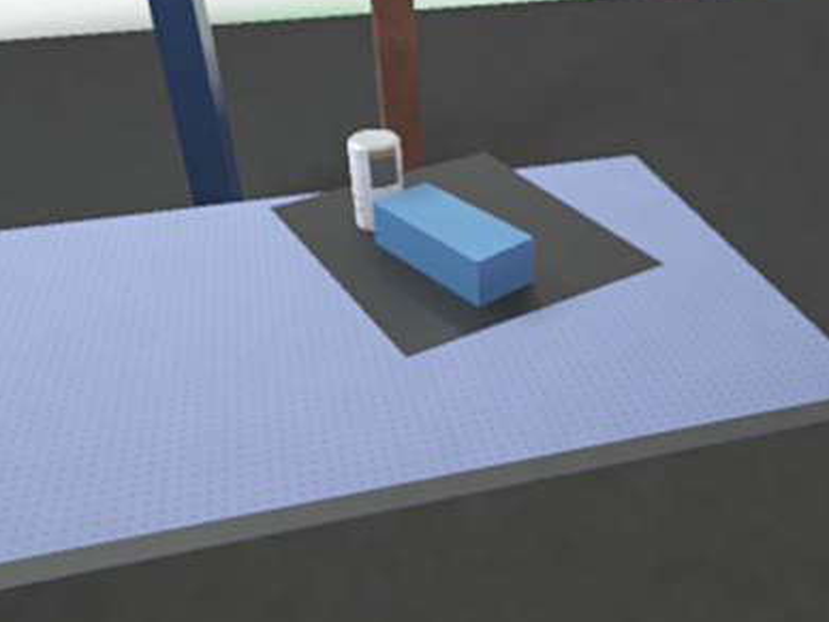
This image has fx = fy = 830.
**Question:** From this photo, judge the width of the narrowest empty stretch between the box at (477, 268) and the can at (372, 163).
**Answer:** approximately 0.01 meters

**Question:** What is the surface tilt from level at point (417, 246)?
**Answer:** approximately 90 deg

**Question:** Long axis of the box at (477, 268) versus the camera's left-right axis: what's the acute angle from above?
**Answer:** approximately 53 deg

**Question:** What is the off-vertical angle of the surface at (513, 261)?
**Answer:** approximately 0 deg

